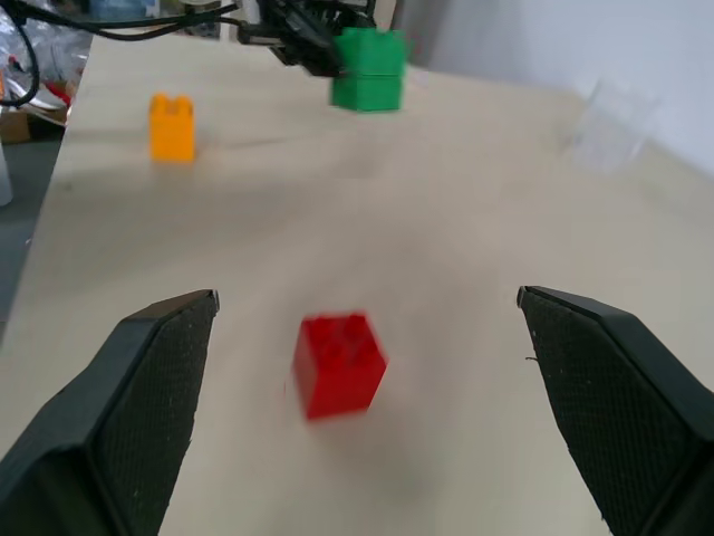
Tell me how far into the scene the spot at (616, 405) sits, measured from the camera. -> about 0.068m
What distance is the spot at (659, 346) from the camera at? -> about 0.069m
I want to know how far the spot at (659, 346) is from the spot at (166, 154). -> about 0.348m
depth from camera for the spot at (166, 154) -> about 0.341m
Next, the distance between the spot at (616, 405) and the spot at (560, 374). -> about 0.017m
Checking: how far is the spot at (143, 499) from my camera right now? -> about 0.065m
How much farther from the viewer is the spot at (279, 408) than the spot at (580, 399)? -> about 0.124m
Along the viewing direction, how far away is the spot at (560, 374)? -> about 0.086m
